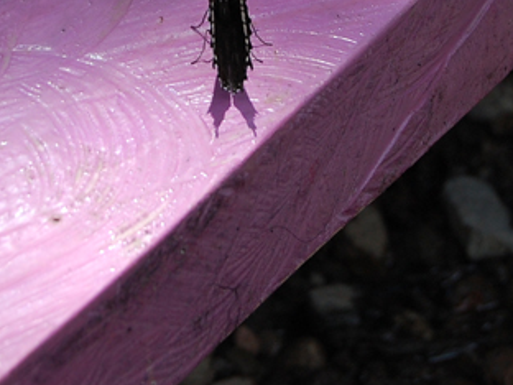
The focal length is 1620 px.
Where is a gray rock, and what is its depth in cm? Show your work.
Location: (480, 219)
Edges: (449, 180), (508, 252)
Span in pixels = √((508 − 449)² + (252 − 180)²) = 93 px
Real span ≈ 3.6 cm
Distance from the camera = focal length × real span / span in pixels = 1620 × 3.6 / 93 = 62.7 cm
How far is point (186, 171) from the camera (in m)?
0.375
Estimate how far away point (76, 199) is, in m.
0.371
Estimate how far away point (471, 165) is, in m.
0.657
